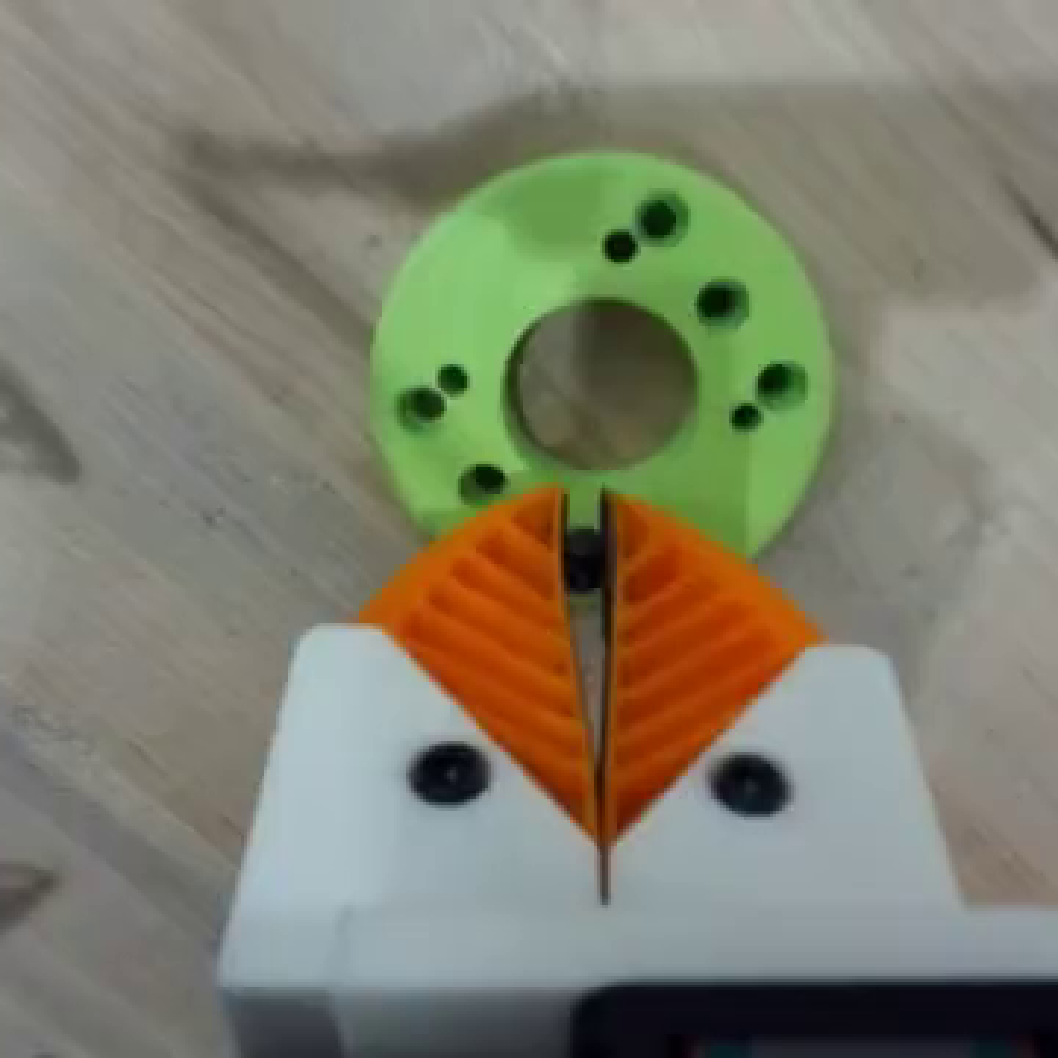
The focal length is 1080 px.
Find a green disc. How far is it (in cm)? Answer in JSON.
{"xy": [586, 224], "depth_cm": 20.0}
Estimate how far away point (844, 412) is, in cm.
22.8
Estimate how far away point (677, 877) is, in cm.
11.4
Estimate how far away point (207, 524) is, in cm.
23.4
